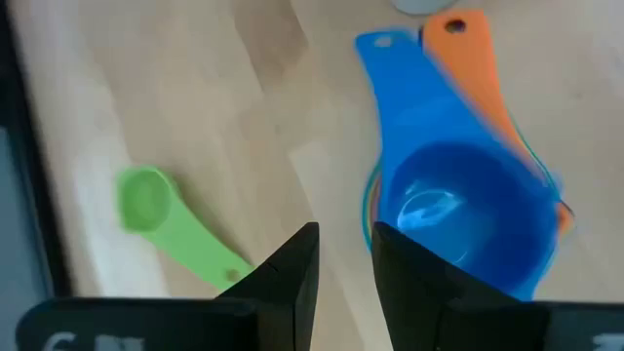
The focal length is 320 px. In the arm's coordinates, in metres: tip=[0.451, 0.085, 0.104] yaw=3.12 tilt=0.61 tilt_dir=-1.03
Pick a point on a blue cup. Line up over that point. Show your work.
Blue cup: at (458, 210)
Where the gripper would land: (387, 232)
Gap right in the image ≈ 0.040 m
Gap up in the image ≈ 0.011 m
Image right, in the arm's axes = (cos(yaw), sin(yaw)) = (cos(3.12), sin(3.12)) = (-1.000, 0.022)
Image up, in the arm's axes = (-sin(yaw), cos(yaw)) = (-0.022, -1.000)
Move = gap right × image right + gap up × image up = 0.040 × (-1.000, 0.022) + 0.011 × (-0.022, -1.000) = (-0.040, -0.010) m
New position = tip + move = (0.451, 0.085) + (-0.040, -0.010) = (0.411, 0.075) m
Length of the move = √((-0.040)² + (-0.010)²) = 0.041 m
Lined up before the move (within 0.02 m)? 0.041 ≥ 0.02, so no
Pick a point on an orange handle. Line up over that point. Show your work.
Orange handle: at (479, 68)
Where the gripper would land: (387, 232)
Gap right in the image ≈ 0.052 m
Gap up in the image ≈ 0.074 m
Image right, in the arm's axes = (cos(yaw), sin(yaw)) = (cos(3.12), sin(3.12)) = (-1.000, 0.022)
Image up, in the arm's axes = (-sin(yaw), cos(yaw)) = (-0.022, -1.000)
Move = gap right × image right + gap up × image up = 0.052 × (-1.000, 0.022) + 0.074 × (-0.022, -1.000) = (-0.054, -0.073) m
New position = tip + move = (0.451, 0.085) + (-0.054, -0.073) = (0.397, 0.012) m
Length of the move = √((-0.054)² + (-0.073)²) = 0.091 m
Lined up before the move (within 0.02 m)? 0.091 ≥ 0.02, so no
